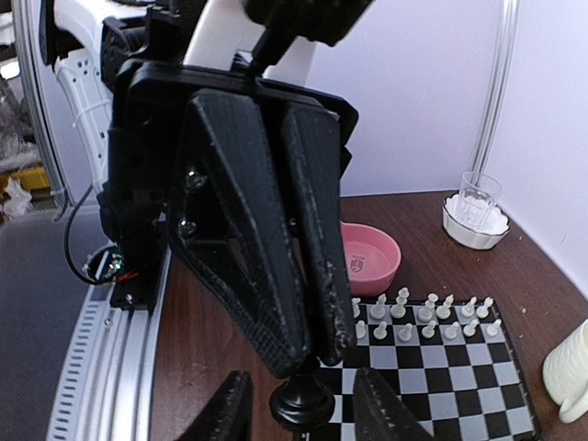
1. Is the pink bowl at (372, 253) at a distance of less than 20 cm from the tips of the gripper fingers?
no
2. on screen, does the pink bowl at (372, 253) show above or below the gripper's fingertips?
above
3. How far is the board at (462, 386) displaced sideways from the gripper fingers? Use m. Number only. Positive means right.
+0.182
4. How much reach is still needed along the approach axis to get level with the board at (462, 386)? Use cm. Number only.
12.0
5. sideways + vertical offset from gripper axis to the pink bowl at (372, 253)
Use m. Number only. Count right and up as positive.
(+0.113, -0.156)
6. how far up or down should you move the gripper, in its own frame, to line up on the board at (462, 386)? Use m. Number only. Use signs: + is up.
-0.199
